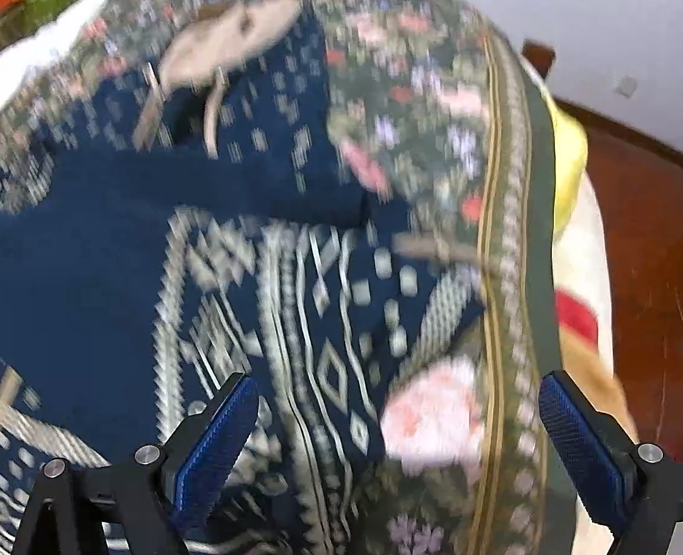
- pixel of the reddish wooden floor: <668, 236>
